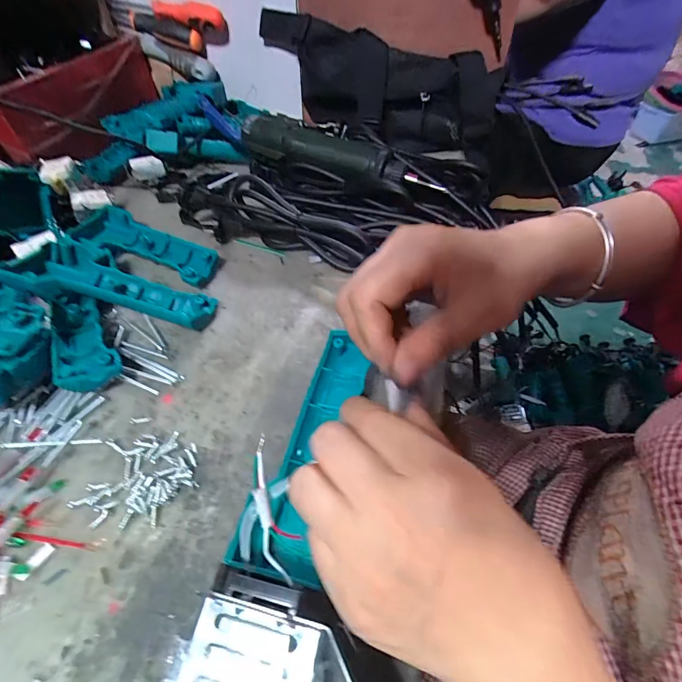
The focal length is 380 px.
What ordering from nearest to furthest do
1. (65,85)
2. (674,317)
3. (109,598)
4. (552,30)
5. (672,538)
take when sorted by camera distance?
(672,538)
(109,598)
(674,317)
(65,85)
(552,30)

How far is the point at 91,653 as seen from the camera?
190 millimetres

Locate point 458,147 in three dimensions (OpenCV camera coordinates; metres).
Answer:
(0.167, -0.276, 0.537)

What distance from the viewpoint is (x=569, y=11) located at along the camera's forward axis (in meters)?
0.776

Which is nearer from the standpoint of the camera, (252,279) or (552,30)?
(252,279)

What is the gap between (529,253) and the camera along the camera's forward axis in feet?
0.679

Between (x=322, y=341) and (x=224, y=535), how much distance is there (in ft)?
0.520

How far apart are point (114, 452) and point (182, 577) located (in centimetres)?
9.7

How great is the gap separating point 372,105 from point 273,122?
16.4cm

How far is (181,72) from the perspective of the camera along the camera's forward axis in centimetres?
58.6

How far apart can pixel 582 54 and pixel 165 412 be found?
1.101 m

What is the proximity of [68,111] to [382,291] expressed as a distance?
575 millimetres

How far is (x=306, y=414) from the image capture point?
0.243 m

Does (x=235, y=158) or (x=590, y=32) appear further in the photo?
(x=590, y=32)

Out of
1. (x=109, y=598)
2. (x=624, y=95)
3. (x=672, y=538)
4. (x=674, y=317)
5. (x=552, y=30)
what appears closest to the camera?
(x=672, y=538)

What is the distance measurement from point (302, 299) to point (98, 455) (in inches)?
7.79

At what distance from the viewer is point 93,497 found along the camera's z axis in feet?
0.777

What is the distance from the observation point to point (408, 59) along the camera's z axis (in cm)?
48.3

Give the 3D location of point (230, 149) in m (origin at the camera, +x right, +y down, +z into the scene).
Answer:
(-0.148, -0.258, 0.506)

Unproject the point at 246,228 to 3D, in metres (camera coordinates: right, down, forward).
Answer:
(-0.100, -0.119, 0.400)

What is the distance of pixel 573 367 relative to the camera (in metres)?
0.964

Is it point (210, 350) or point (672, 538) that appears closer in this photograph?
point (672, 538)

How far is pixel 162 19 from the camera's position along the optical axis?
0.549 meters
